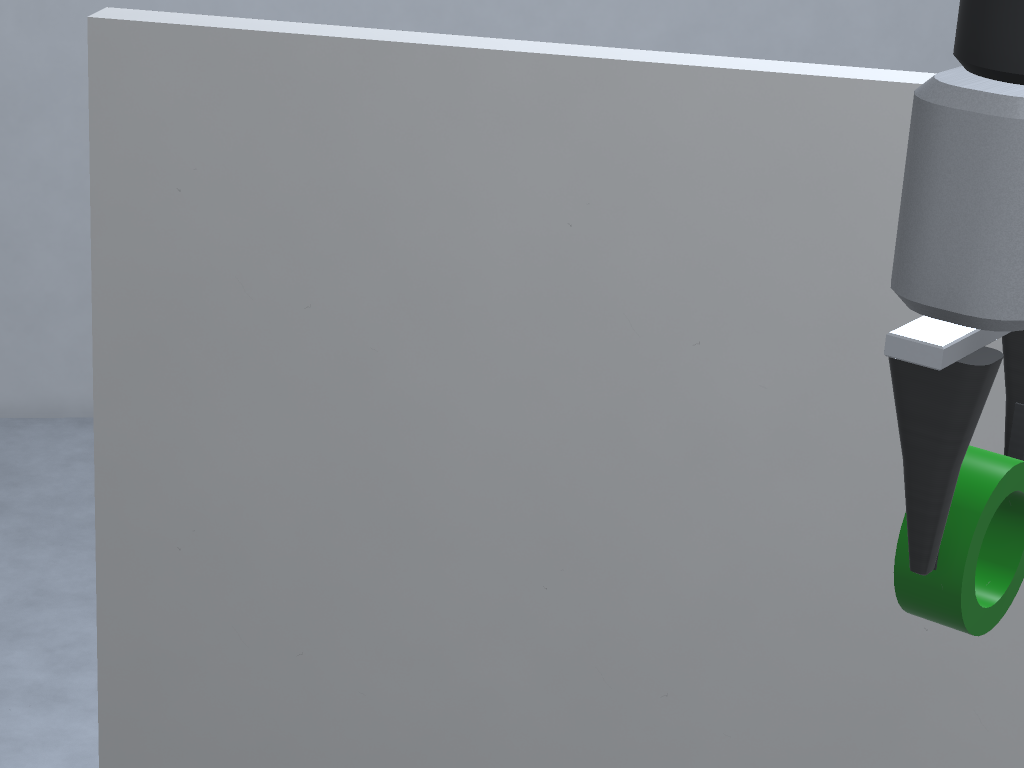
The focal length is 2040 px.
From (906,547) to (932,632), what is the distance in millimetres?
189

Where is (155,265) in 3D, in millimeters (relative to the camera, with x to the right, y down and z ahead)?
(-121, -40, 693)

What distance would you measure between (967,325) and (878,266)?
175 mm

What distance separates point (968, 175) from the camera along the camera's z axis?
473 mm

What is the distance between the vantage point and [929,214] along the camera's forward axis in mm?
482

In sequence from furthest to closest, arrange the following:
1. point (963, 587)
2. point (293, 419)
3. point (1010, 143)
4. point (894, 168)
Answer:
point (293, 419), point (894, 168), point (963, 587), point (1010, 143)

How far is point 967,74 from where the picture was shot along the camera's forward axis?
19.22 inches

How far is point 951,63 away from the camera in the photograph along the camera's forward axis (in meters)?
3.039

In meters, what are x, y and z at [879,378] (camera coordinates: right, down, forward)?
(0.121, -0.002, 0.673)

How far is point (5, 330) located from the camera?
2.950m

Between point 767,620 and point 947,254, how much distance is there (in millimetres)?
253

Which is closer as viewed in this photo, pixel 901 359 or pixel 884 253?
pixel 901 359

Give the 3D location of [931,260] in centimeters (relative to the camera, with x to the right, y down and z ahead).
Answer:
(10.0, -2.9, 48.4)

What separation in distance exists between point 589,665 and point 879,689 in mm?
102

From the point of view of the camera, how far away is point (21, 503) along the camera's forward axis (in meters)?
2.711

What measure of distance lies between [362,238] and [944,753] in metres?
0.272

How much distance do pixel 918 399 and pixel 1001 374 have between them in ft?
0.608

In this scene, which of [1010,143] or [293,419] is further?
[293,419]

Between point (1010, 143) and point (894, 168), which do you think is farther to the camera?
point (894, 168)

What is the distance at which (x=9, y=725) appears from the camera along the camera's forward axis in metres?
2.169

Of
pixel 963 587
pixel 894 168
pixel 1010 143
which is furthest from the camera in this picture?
pixel 894 168

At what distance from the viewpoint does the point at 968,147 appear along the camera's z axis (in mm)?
472

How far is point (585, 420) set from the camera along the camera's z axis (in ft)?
2.269
